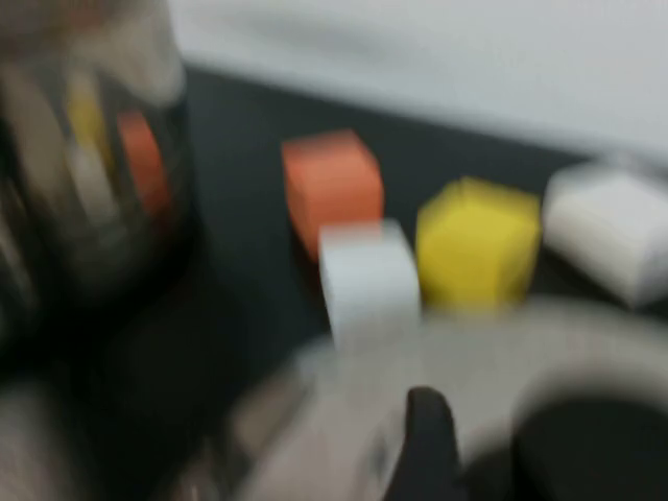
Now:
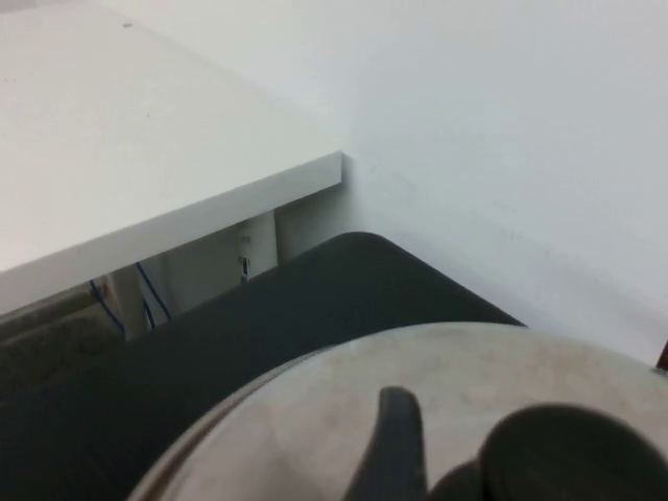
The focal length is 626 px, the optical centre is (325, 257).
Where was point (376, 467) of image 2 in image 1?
on the gripper
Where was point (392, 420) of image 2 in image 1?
on the gripper
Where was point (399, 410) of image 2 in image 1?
on the gripper
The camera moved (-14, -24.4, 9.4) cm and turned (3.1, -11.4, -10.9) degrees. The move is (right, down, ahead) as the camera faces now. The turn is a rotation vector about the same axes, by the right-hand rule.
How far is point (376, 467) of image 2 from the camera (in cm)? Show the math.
In image 1: it moves with the camera, so can't triangulate
Depth ≈ 8.9 cm
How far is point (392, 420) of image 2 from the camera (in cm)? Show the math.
In image 1: it moves with the camera, so can't triangulate
Depth ≈ 10.1 cm
